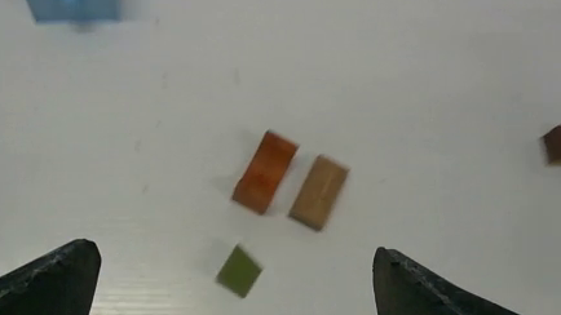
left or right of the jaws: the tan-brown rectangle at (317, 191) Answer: right
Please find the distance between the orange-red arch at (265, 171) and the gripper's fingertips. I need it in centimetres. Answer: 27.7 centimetres
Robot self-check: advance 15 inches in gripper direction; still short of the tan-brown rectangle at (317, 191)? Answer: nope
